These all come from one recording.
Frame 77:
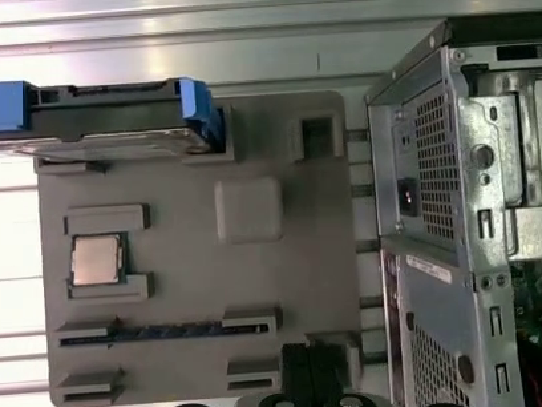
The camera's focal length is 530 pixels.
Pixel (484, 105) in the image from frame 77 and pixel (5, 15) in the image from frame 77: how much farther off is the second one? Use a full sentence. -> Pixel (5, 15) in the image from frame 77 sits deeper in the scene than pixel (484, 105) in the image from frame 77, by 16.6 centimetres.
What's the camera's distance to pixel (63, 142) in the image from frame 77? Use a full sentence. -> The range from the camera to pixel (63, 142) in the image from frame 77 is 22.6 centimetres.
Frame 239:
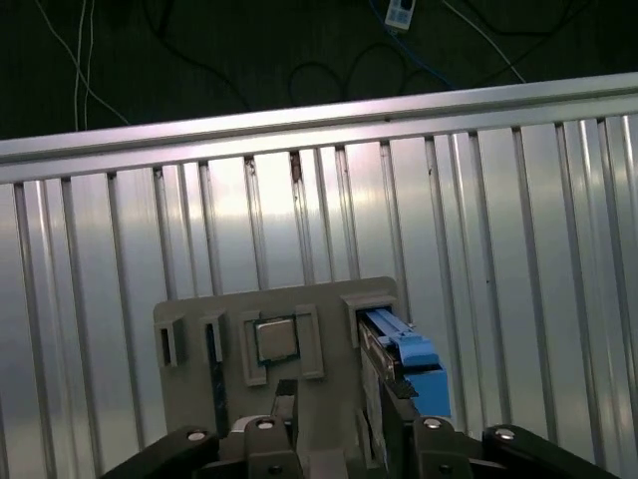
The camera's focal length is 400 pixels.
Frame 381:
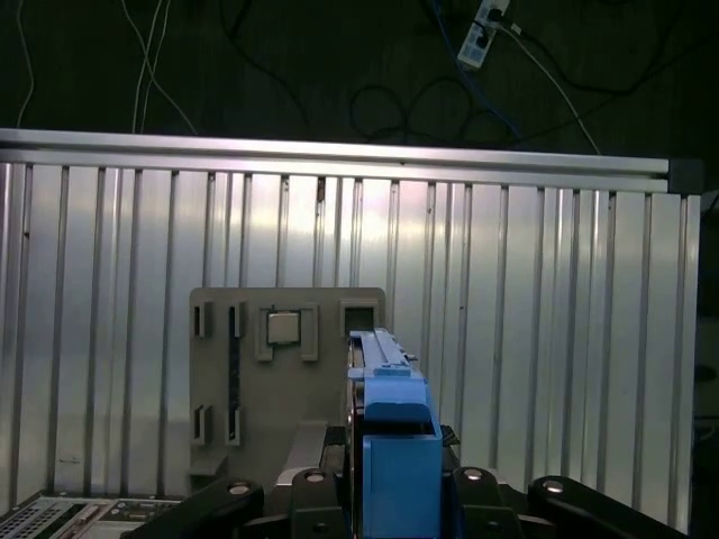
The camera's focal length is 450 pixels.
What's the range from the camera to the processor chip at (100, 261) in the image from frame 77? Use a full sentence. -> The processor chip at (100, 261) in the image from frame 77 has a depth from the camera of 36.0 centimetres.
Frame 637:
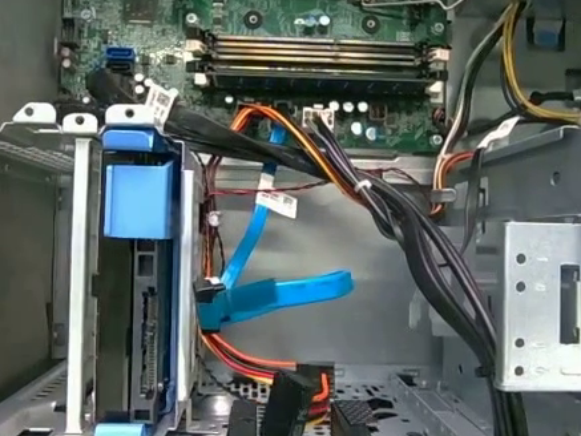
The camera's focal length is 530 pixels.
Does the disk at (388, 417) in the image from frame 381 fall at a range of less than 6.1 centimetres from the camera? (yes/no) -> no
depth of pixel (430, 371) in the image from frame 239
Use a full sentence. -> Pixel (430, 371) in the image from frame 239 lies at roughly 18.7 centimetres from the camera.
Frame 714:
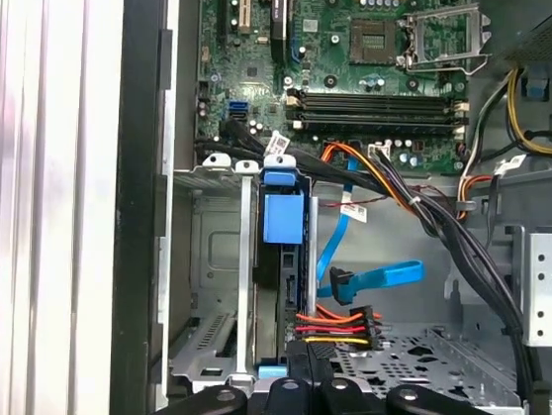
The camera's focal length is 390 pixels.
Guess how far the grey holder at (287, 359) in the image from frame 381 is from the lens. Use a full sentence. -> The grey holder at (287, 359) in the image from frame 381 lies at roughly 47.2 centimetres from the camera.
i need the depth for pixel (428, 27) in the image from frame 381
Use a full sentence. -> Looking through the camera, pixel (428, 27) in the image from frame 381 is about 132.8 centimetres away.
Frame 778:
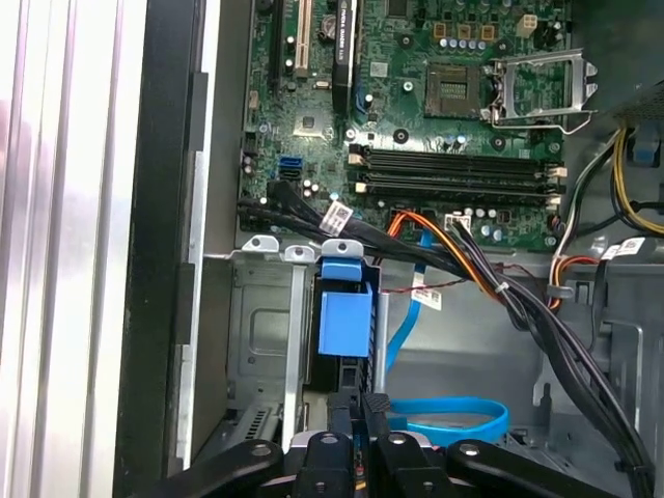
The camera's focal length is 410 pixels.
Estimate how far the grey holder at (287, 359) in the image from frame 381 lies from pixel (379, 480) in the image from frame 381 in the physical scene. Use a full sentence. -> The real-world distance between pixel (379, 480) in the image from frame 381 and the grey holder at (287, 359) in the image from frame 381 is approximately 36.8 centimetres.
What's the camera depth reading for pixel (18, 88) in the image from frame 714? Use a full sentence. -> In camera coordinates, pixel (18, 88) in the image from frame 714 has a depth of 37.8 centimetres.
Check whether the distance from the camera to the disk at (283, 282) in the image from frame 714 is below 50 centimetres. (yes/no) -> yes
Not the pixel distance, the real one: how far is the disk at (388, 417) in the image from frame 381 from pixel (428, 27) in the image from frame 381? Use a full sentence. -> The Euclidean distance from the disk at (388, 417) in the image from frame 381 to pixel (428, 27) in the image from frame 381 measures 145.3 centimetres.
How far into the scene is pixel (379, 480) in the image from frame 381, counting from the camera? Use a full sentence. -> In camera coordinates, pixel (379, 480) in the image from frame 381 has a depth of 11.5 centimetres.
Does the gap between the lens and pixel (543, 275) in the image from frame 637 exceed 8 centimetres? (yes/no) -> yes
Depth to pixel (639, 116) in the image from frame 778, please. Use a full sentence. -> Pixel (639, 116) in the image from frame 778 appears at a camera distance of 28.0 centimetres.
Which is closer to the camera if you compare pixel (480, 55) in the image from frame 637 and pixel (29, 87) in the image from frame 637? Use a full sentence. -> Looking at pixel (480, 55) in the image from frame 637 and pixel (29, 87) in the image from frame 637, what sits nearer the lens is pixel (29, 87) in the image from frame 637.
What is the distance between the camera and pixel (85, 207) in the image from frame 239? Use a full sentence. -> The distance from the camera to pixel (85, 207) in the image from frame 239 is 34.0 centimetres.
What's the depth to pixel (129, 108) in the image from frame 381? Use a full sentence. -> The camera depth at pixel (129, 108) in the image from frame 381 is 132.7 centimetres.
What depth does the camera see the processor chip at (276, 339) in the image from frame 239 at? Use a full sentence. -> The camera is separated from the processor chip at (276, 339) in the image from frame 239 by 32.5 centimetres.
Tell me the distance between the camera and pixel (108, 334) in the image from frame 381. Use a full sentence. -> In camera coordinates, pixel (108, 334) in the image from frame 381 has a depth of 48.0 centimetres.
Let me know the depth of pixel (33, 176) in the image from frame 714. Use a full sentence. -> The range from the camera to pixel (33, 176) in the image from frame 714 is 37.6 centimetres.
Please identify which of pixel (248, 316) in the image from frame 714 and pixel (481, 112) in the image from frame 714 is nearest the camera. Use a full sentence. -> Comparing pixel (248, 316) in the image from frame 714 with pixel (481, 112) in the image from frame 714, the nearer to the camera is pixel (248, 316) in the image from frame 714.
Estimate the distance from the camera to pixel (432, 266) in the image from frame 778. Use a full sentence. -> From the lens, pixel (432, 266) in the image from frame 778 is about 26.1 centimetres away.
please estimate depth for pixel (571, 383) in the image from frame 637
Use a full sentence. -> Measured from the camera, pixel (571, 383) in the image from frame 637 is 19.3 centimetres away.
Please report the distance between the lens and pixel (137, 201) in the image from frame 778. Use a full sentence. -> Seen from the camera, pixel (137, 201) in the image from frame 778 lies at a depth of 15.5 centimetres.
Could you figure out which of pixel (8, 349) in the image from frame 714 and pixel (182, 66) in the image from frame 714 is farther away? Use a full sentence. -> Ranking pixel (8, 349) in the image from frame 714 and pixel (182, 66) in the image from frame 714 by depth, the farther comes out as pixel (8, 349) in the image from frame 714.
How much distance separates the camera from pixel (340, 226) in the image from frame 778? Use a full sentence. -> The distance between the lens and pixel (340, 226) in the image from frame 778 is 24.4 centimetres.
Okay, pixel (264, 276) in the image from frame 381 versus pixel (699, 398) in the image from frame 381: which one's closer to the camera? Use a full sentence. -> The nearer to the camera, of pixel (264, 276) in the image from frame 381 and pixel (699, 398) in the image from frame 381, is pixel (264, 276) in the image from frame 381.
